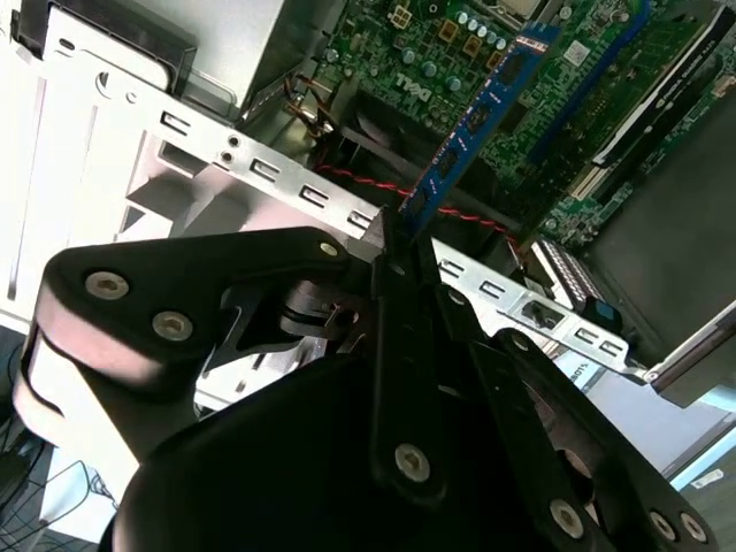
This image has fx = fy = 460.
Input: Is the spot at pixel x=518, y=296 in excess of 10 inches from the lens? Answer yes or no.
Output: No.
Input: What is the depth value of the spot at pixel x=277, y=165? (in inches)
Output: Its depth is about 7.1 inches.
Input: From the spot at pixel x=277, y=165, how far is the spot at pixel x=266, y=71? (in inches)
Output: They're about 1.8 inches apart.
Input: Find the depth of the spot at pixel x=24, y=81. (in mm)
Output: 331 millimeters or so.
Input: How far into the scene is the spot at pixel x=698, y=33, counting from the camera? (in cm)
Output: The camera is 22.1 centimeters from the spot at pixel x=698, y=33.
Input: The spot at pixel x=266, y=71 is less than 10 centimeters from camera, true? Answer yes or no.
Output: No.
